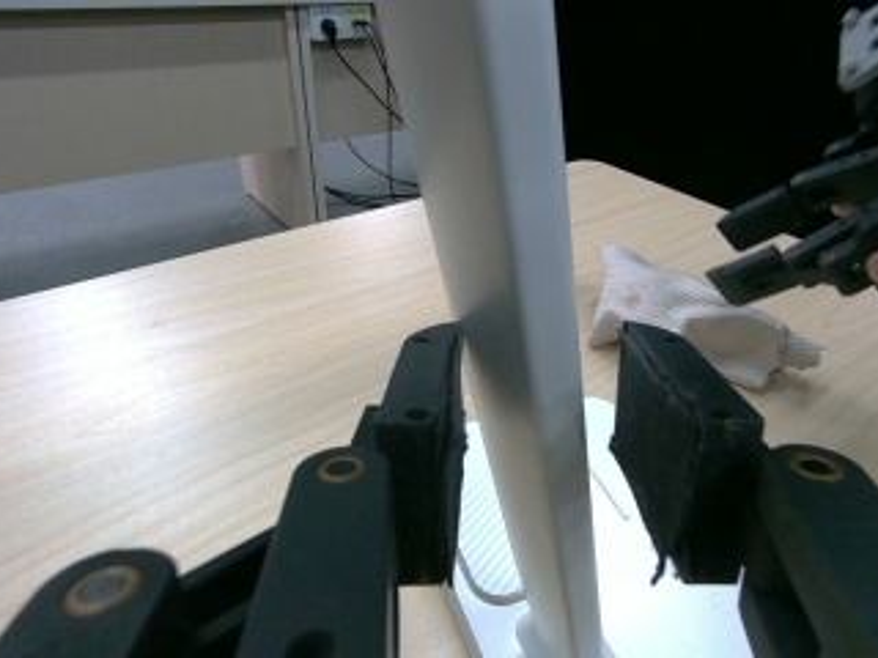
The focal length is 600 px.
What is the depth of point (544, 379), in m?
0.086
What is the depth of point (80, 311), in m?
0.393
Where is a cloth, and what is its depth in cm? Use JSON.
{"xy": [670, 300], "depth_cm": 36.5}
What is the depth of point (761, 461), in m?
0.071
